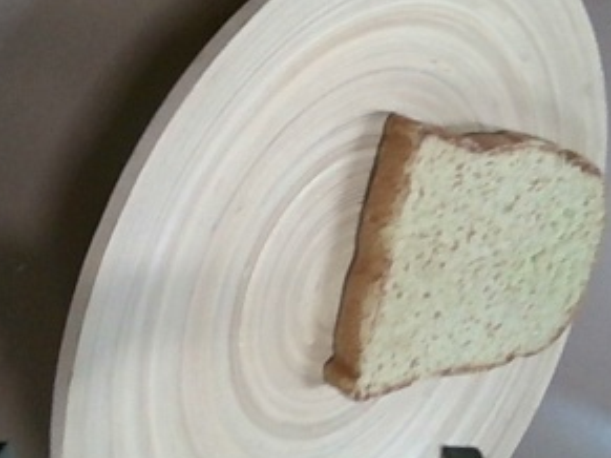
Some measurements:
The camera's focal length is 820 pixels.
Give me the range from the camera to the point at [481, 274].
361 mm.
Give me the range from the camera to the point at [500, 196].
351 mm.
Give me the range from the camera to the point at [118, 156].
253 mm.
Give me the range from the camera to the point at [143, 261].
229 mm.
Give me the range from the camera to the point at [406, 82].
312 mm.
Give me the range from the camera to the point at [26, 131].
226 mm.
